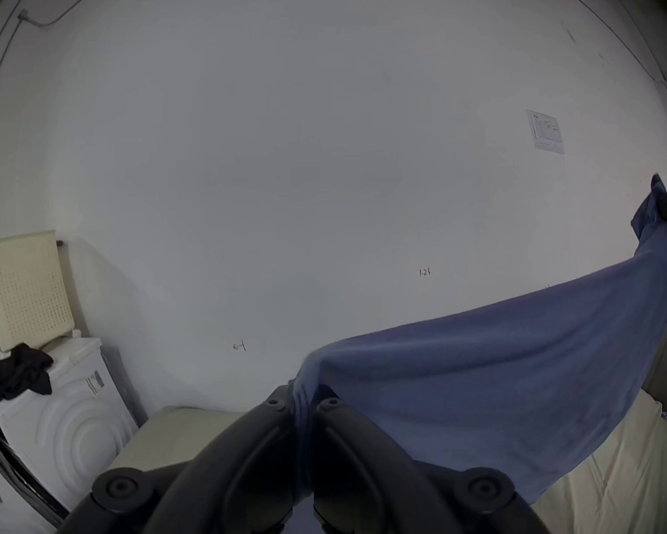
The distance from the camera to the point at (244, 191) is 720 millimetres.
distance from the point at (470, 129) to the point at (161, 287) is roughly 1230 millimetres
From the look of it, the point at (470, 129) is 706 millimetres from the camera.
Along the camera's viewing axis, the point at (228, 240) is 740 millimetres out.
Seen from the camera, the point at (161, 287) lies at a depth of 755 millimetres.
The point at (397, 187) lies at roughly 731 millimetres from the camera.
